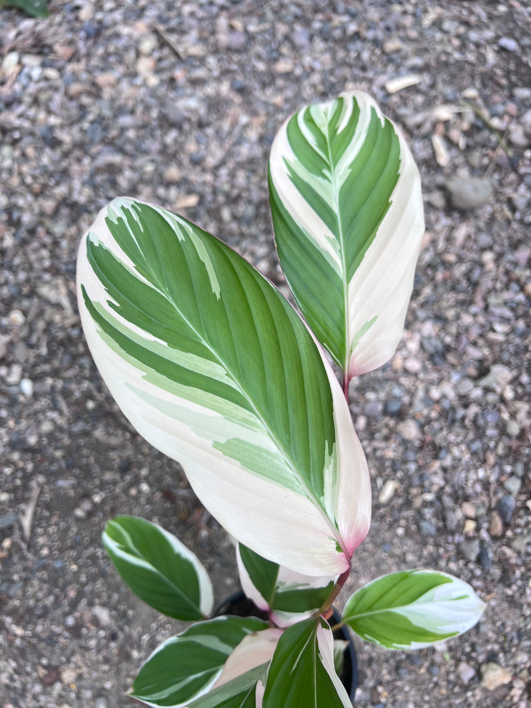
The small pebble at (469, 193) is roughly 2.8 cm across.
The span of the wood chip at (31, 510) along its longest direction is 4.4 cm.
The green and white leaf at (224, 385) and the wood chip at (31, 510) sit about 23.3 cm from each other.
